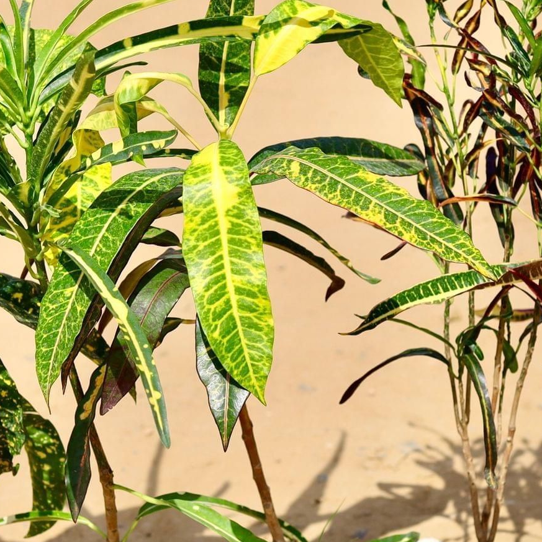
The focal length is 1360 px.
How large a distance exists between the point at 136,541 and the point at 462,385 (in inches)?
29.9

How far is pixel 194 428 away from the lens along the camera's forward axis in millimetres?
3164

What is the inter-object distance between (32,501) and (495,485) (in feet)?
2.71

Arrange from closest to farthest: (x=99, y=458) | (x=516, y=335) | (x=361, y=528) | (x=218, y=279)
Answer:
(x=218, y=279) < (x=99, y=458) < (x=361, y=528) < (x=516, y=335)

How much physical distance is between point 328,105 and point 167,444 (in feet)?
9.15

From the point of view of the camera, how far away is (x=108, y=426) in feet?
10.5

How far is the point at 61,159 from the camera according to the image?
2.00m

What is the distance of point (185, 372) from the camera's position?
11.1 ft

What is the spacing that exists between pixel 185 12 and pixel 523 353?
2.23 m

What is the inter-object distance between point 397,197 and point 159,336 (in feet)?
1.36

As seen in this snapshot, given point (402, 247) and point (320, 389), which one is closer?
point (402, 247)

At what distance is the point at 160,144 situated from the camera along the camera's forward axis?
6.54ft

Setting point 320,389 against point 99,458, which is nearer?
point 99,458

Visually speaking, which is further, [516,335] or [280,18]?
[516,335]

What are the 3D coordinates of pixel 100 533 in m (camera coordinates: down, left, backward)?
(0.42, 0.28, -2.18)

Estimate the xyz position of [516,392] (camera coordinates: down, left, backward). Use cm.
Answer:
(20, -40, -220)

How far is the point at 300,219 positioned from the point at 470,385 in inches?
60.9

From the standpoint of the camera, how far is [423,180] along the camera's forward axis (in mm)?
2180

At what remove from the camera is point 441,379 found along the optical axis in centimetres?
330

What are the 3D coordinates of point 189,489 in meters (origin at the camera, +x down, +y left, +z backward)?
(0.48, 0.18, -2.95)

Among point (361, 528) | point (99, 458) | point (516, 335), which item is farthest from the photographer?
point (516, 335)

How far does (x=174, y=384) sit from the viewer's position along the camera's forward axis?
334 centimetres

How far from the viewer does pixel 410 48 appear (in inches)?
83.0
